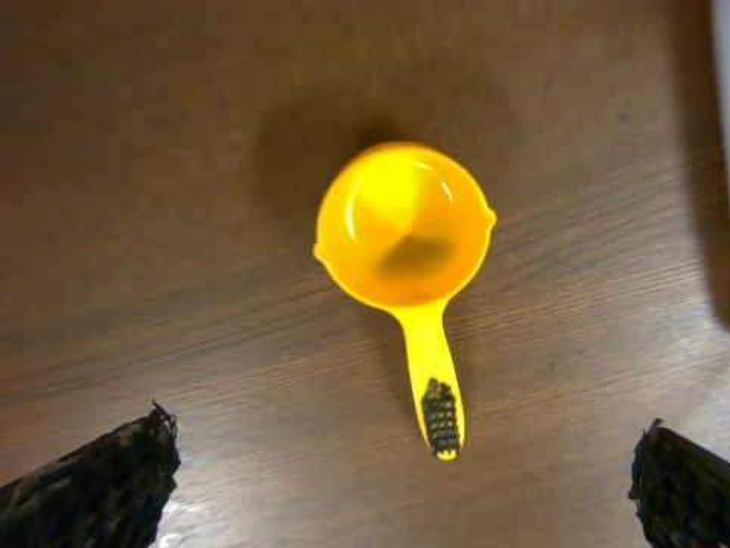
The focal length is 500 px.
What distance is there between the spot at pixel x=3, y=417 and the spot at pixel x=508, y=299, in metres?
0.250 metres

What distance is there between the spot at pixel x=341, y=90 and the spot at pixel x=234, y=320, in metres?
0.113 metres

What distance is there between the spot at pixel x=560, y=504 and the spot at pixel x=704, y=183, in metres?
0.177 metres

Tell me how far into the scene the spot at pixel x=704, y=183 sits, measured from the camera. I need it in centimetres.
20.3 centimetres

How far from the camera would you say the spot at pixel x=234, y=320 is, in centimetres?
23.4 centimetres

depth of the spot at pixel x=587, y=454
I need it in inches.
9.6 inches

